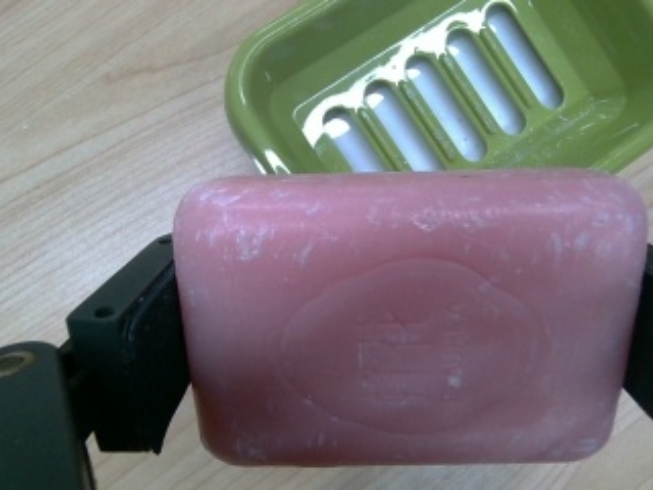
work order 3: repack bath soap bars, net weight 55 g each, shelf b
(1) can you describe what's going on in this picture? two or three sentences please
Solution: a gripper with dark jaws is holding a bar of soap by its two ends. behind it is a shiny green soap dish with slots in the bottom. everything is above a light wood-grain surface.
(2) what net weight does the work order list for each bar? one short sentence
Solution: the work order lists 55 g for each bar.
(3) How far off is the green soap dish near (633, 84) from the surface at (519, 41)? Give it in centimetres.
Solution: Straight line: 4.0 centimeters.
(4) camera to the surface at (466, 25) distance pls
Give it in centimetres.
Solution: 14.9 centimeters, roughly.
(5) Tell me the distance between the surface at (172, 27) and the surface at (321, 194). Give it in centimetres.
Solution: Just about 12.8 centimeters.
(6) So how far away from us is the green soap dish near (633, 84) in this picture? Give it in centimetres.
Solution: Looks like 14.0 centimeters.
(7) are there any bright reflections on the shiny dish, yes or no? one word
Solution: yes
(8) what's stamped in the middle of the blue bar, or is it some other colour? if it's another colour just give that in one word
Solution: pink
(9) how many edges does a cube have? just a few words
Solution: it has twelve edges
